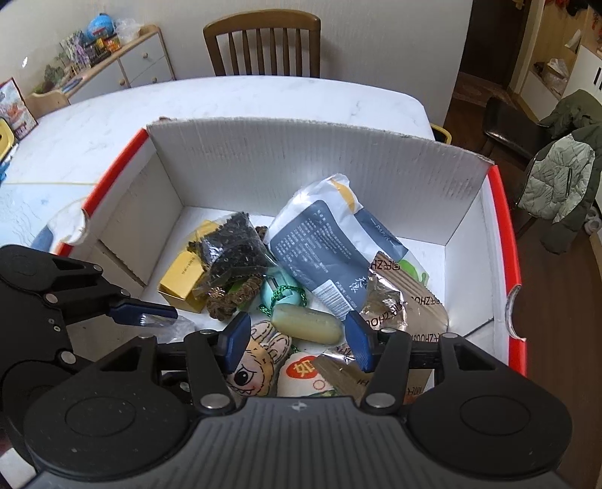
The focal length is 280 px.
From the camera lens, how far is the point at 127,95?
484mm

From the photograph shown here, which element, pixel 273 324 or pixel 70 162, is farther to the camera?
pixel 70 162

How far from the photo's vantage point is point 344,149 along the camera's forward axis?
0.19m

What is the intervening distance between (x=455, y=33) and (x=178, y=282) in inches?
46.67

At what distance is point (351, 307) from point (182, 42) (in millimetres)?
1336

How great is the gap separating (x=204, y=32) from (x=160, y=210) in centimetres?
96.6

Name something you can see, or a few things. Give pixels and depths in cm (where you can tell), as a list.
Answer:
- pale oblong bar (307, 323): 18.5 cm
- green cord (281, 291)
- cartoon-face plush (256, 361): 17.4 cm
- pale marble-look table (226, 101): 39.9 cm
- red label (304, 376): 15.9 cm
- white cardboard box (312, 166): 20.7 cm

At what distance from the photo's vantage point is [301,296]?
0.702ft

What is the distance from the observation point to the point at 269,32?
0.81m

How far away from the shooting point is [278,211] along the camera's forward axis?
260 mm

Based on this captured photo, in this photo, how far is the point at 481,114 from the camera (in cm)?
164.2

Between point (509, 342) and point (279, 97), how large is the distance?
42.4 cm

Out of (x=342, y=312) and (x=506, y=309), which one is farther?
(x=342, y=312)

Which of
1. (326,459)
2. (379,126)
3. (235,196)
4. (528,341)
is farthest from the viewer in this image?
(528,341)

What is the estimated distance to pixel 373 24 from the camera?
2.505ft

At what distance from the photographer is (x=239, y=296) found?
19.8cm

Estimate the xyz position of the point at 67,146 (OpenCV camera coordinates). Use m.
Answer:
(-0.491, -0.222, 0.415)

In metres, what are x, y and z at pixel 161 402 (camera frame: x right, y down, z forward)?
(-0.031, 0.034, 0.051)
